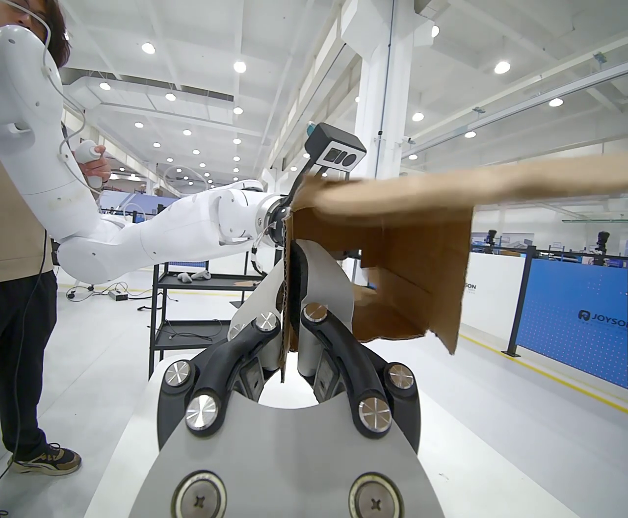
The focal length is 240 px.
- closer: the spot at 514,446 or the spot at 211,145: the spot at 514,446
- more distant: the spot at 106,262 or the spot at 313,147: the spot at 106,262
- the spot at 106,262 to the spot at 211,145 dist: 5.60 m
- the spot at 133,357 observed depth: 1.68 m
- depth reading for the spot at 187,283: 1.27 m
- the spot at 199,236 depth from viewpoint: 0.39 m
